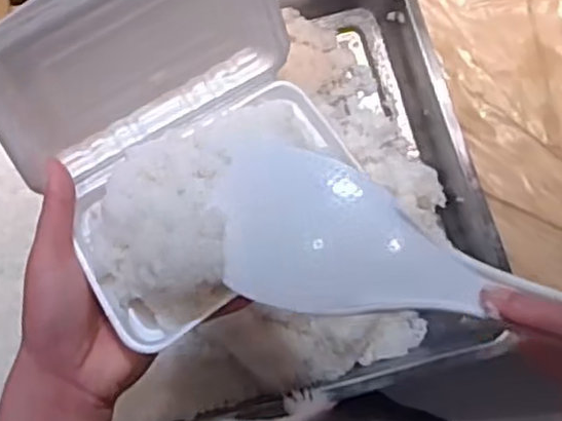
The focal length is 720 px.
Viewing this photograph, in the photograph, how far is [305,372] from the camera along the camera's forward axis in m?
0.694

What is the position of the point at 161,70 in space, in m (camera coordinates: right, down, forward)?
(-0.075, -0.088, 0.439)

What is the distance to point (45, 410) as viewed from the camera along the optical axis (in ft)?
1.333

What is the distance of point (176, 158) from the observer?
0.432 meters

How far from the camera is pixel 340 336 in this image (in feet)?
2.219

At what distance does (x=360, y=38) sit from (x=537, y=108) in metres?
0.195

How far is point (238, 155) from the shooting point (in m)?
0.426

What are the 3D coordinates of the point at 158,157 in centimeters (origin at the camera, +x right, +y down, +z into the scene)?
(-7.5, -3.2, 43.1)

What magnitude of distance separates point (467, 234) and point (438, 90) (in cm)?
14.0

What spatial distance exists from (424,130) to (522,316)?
0.393m

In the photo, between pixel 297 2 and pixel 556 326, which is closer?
pixel 556 326

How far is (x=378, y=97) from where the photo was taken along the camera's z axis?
29.95 inches

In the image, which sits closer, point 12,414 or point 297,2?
point 12,414

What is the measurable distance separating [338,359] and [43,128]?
0.374 metres

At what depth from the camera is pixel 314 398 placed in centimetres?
54.0

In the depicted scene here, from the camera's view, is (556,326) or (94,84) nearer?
(556,326)

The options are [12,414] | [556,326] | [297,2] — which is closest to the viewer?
[556,326]

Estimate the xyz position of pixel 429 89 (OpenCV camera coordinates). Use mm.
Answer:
(141, -120, 728)

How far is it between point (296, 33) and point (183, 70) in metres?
0.302

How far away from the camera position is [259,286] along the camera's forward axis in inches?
16.04

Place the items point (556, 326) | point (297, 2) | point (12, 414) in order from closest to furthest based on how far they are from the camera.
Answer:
point (556, 326)
point (12, 414)
point (297, 2)

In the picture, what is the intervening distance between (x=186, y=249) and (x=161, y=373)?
302 millimetres

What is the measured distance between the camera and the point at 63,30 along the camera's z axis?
39.2 centimetres
